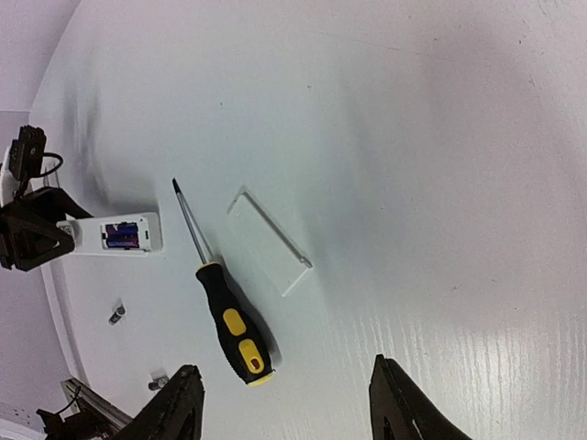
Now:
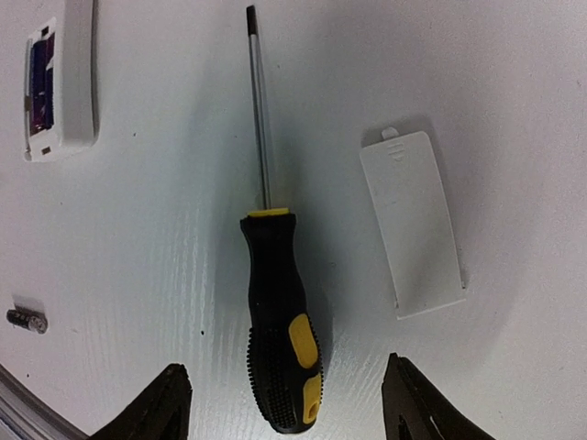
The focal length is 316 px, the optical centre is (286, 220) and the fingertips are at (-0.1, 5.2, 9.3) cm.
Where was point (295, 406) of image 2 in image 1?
[242, 363]
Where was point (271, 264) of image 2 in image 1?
[211, 289]
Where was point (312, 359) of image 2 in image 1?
[241, 330]
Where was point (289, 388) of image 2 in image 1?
[234, 352]
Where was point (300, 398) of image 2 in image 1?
[241, 356]
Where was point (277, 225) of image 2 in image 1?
[207, 271]
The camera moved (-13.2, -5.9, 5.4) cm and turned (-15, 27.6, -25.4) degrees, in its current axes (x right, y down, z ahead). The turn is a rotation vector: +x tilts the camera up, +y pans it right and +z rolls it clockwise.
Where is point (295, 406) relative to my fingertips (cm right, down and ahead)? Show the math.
Same point in image 1: (242, 363)
Lens distortion: significant, but it mostly cancels in the depth
With the camera's turn undone = (242, 363) rotated by (15, -27.6, 25.4) degrees = (22, 221)
Parallax in x = 22 - 295 = -273 px
Pixels from centre = 22 - 286 = -264 px
Depth = (focal length × move right - pixels from centre × move ahead) / parallax = (316 × (-13.2) - (-264) × 5.4) / (-273) = (-4171.2 - (-1425.6)) / (-273) = -2745.6 / (-273) = 10.1 cm
Right of the camera ≈ 0.3 cm
Down from the camera ≈ 6.8 cm
From the fingertips = (right, down, depth) - fingertips = (0.3, 6.8, 10.1) - (-0.1, 5.2, 9.3) = (0.4, 1.6, 0.8) cm
Between the fingers? maybe
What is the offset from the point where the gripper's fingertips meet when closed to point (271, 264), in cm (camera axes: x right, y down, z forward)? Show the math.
Same point in image 1: (211, 289)
Lens distortion: small
With the camera's turn undone = (211, 289) rotated by (15, -27.6, 25.4) degrees = (7, 123)
Parallax in x = 7 - 271 = -264 px
Pixels from centre = 7 - 286 = -279 px
Depth = (focal length × move right - pixels from centre × move ahead) / parallax = (316 × (-13.2) - (-279) × 5.4) / (-264) = (-4171.2 - (-1506.6)) / (-264) = -2664.6 / (-264) = 10.1 cm
Right of the camera = (x - centre x) × depth / focal length = (271 - 286) × 10.1 / 316 = -0.5 cm
Down from the camera = (y - centre y) × depth / focal length = (264 - 220) × 10.1 / 316 = 1.4 cm
From the fingertips = (right, down, depth) - fingertips = (-0.5, 1.4, 10.1) - (-0.1, 5.2, 9.3) = (-0.4, -3.8, 0.8) cm
Between the fingers? no
